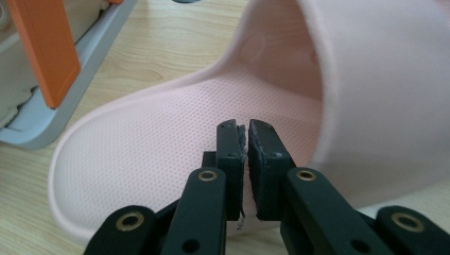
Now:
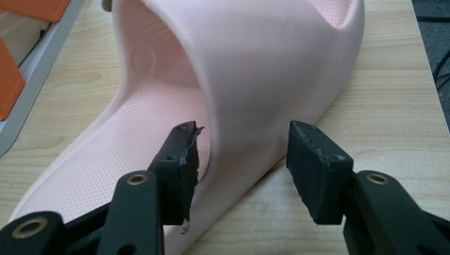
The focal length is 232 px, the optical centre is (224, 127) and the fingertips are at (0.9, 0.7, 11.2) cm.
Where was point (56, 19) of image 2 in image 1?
[119, 1]
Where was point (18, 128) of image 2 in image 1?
[66, 119]
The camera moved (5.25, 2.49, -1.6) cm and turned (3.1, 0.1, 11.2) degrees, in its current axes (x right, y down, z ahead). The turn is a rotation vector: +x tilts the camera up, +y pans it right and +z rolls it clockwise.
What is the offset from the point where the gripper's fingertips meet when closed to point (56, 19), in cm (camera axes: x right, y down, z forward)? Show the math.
Match in image 1: (119, 1)
Lens distortion: small
Without the rotation = (119, 1) rotated by (-3.1, -0.1, -11.2) degrees = (100, 39)
Parallax in x = 100 - 56 = 44 px
Pixels from centre = 100 - 224 = -124 px
Depth = (focal length * move right - pixels from centre * move ahead) / parallax = (232 * 5.25 - (-124) * (-1.6)) / 44 = (1218 - 198.4) / 44 = 1019.6 / 44 = 23.2 cm
Right of the camera: about -17.0 cm
Down from the camera: about -10.9 cm
Offset = (right, down, depth) - fingertips = (-17.0, -10.9, 23.2) - (0.9, 0.7, 11.2) = (-17.9, -11.6, 12.0) cm
Between the fingers? no
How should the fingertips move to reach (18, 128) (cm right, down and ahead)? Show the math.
Match in image 1: (66, 119)
Lens distortion: small
Without the rotation = (66, 119) rotated by (-3.1, -0.1, -11.2) degrees = (68, 162)
Parallax in x = 68 - 18 = 50 px
Pixels from centre = 68 - 224 = -156 px
Depth = (focal length * move right - pixels from centre * move ahead) / parallax = (232 * 5.25 - (-156) * (-1.6)) / 50 = (1218 - 249.6) / 50 = 968.4 / 50 = 19.4 cm
Right of the camera: about -17.4 cm
Down from the camera: about 0.1 cm
Offset = (right, down, depth) - fingertips = (-17.4, 0.1, 19.4) - (0.9, 0.7, 11.2) = (-18.3, -0.6, 8.2) cm
Between the fingers? no
